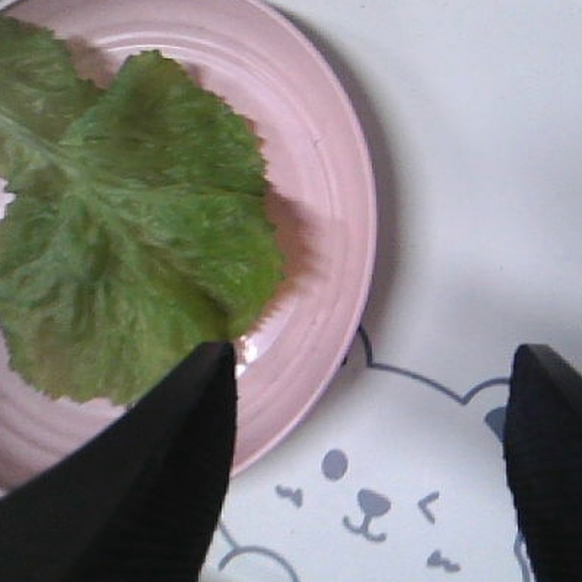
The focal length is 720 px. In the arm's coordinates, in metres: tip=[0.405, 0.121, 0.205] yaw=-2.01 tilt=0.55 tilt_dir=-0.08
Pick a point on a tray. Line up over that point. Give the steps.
Tray: at (549, 89)
Going straight down, the gripper lands at: (451, 361)
Offset right in the picture: about 0.035 m
Offset up in the picture: about 0.096 m
Picture right, in the arm's axes = (cos(yaw), sin(yaw)) = (cos(-2.01), sin(-2.01)) = (-0.425, -0.905)
Picture up, in the arm's axes = (-sin(yaw), cos(yaw)) = (0.905, -0.425)
Move = offset right * picture right + offset up * picture up = 0.035 * (-0.425, -0.905) + 0.096 * (0.905, -0.425) = (0.072, -0.072) m
Target = tip + move = (0.405, 0.121) + (0.072, -0.072) = (0.477, 0.049) m
Length of the move = sqrt(0.072^2 + (-0.072)^2) = 0.102 m
Lined up before the move (within 0.02 m)? 0.102 >= 0.02, so no
